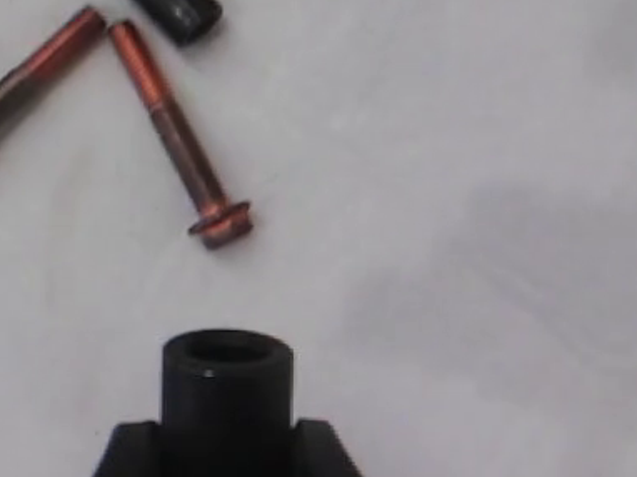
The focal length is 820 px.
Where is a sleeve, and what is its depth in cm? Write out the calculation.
Position in the image: (227, 472)
Endpoints: (160, 471), (290, 471)
Span in the image = 290 - 160 = 130 px
True span ~ 1.7 cm
Distance from the camera = focal length * true span / span in the image = 820 * 1.7 / 130 = 10.7 cm
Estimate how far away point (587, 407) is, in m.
0.25
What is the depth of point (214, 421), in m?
0.10
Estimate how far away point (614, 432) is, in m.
0.25
